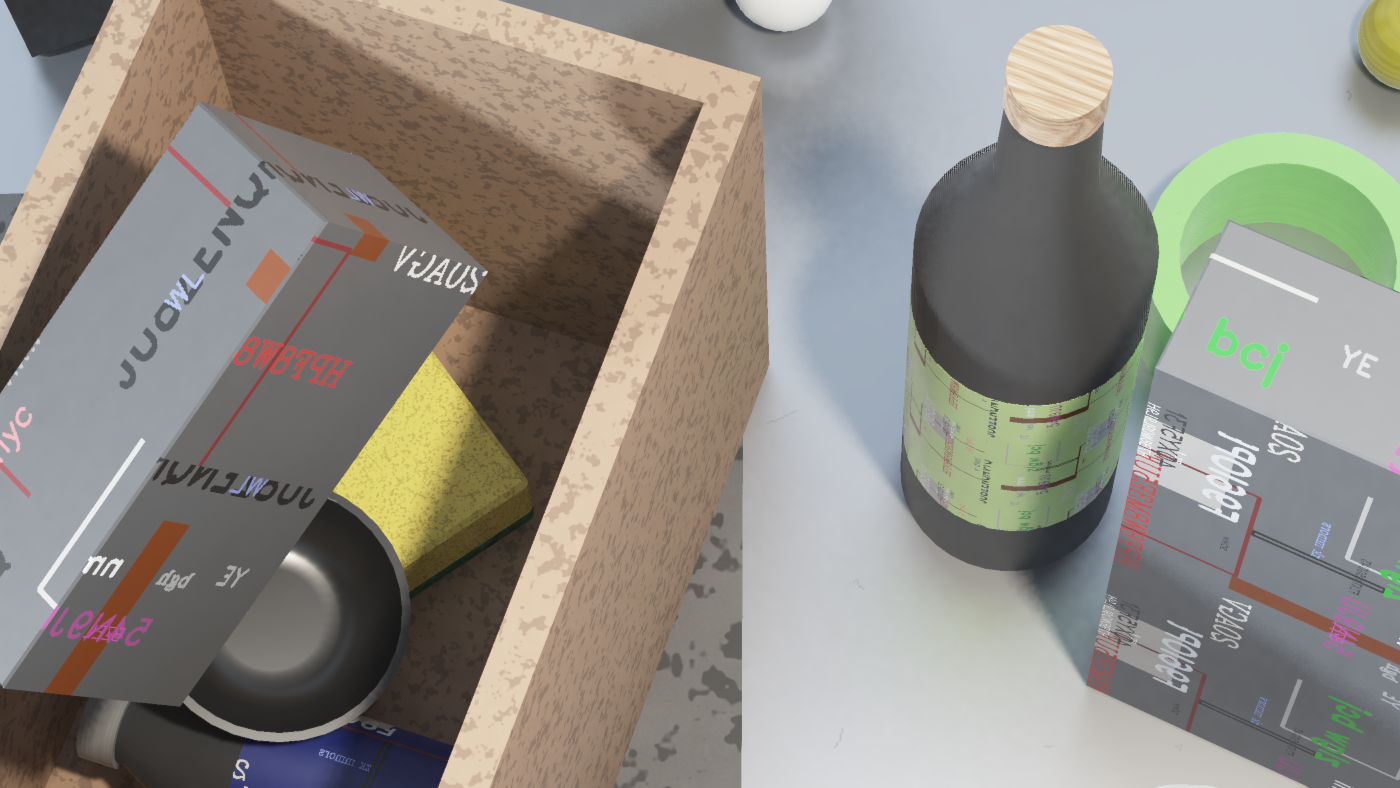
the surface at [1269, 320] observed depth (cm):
100.7
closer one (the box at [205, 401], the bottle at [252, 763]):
box
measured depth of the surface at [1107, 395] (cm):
115.3
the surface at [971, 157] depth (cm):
111.4
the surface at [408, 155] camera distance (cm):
121.5
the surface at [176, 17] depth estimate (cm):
114.3
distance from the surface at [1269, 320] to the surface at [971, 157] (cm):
14.0
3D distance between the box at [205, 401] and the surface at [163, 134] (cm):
18.4
